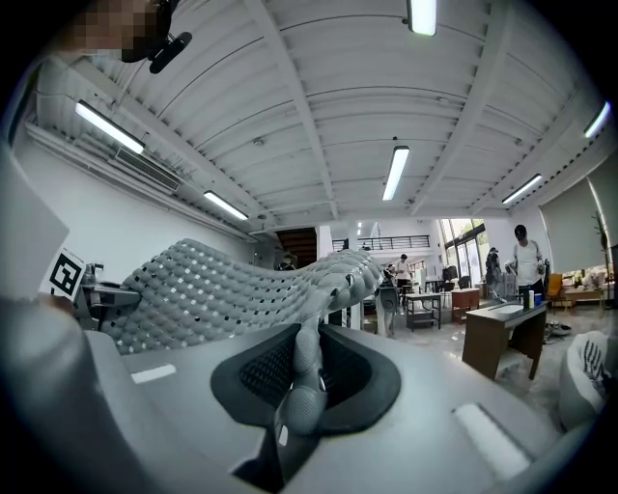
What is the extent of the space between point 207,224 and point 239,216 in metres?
1.103

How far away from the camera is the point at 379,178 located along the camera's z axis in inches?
88.22

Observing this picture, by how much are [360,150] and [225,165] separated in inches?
79.23

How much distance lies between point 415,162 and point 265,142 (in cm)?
220.8

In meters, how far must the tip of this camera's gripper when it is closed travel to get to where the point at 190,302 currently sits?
0.303

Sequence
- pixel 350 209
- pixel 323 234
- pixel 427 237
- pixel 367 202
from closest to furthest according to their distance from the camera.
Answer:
pixel 367 202, pixel 350 209, pixel 323 234, pixel 427 237

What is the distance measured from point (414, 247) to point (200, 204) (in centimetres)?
691.0

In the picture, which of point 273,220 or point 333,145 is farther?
point 273,220

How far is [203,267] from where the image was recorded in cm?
31.0

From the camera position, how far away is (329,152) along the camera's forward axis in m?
1.800

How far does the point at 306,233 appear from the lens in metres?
4.337

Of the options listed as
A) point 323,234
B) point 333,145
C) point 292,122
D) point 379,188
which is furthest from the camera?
point 323,234

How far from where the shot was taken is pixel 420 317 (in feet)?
8.322

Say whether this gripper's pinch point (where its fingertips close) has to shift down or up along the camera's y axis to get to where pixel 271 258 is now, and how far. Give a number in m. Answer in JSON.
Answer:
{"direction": "down", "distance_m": 0.236}

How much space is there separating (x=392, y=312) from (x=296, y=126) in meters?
3.052

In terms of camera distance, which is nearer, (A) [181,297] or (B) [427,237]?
(A) [181,297]

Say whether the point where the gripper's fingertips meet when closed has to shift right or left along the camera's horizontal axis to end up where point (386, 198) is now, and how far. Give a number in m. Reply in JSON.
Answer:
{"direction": "right", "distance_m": 1.321}

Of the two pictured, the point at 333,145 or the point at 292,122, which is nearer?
the point at 292,122

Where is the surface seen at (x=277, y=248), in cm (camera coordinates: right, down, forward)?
(-107.3, -2.8, 470.6)

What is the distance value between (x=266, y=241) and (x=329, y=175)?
10.503 feet

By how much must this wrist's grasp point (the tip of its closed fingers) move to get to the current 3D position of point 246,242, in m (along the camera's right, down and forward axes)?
(-2.174, -0.282, 4.659)

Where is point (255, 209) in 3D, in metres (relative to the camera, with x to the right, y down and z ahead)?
(-1.206, -0.867, 3.033)

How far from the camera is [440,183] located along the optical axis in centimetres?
208.4

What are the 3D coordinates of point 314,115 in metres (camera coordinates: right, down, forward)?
(0.042, -1.465, 1.263)

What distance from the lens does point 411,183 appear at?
227.2 centimetres

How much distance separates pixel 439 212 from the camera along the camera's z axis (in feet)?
9.264

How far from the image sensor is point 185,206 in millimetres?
2329
